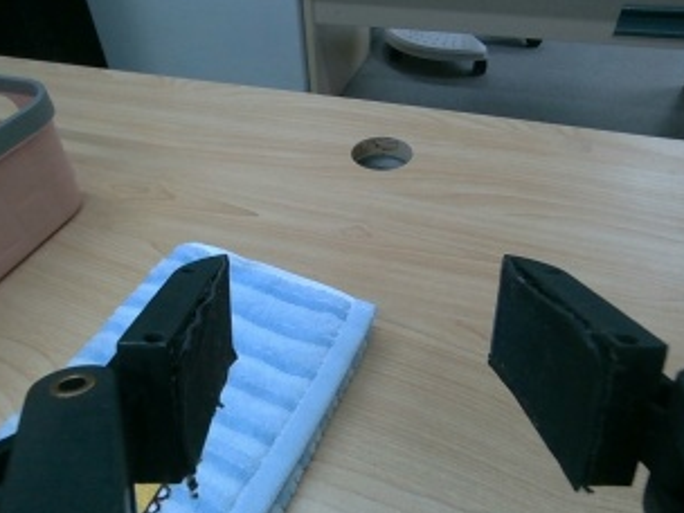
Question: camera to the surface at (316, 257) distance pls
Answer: 31.4 centimetres

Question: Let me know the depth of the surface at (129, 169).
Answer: 39.7 centimetres

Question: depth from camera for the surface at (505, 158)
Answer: 38.7 centimetres

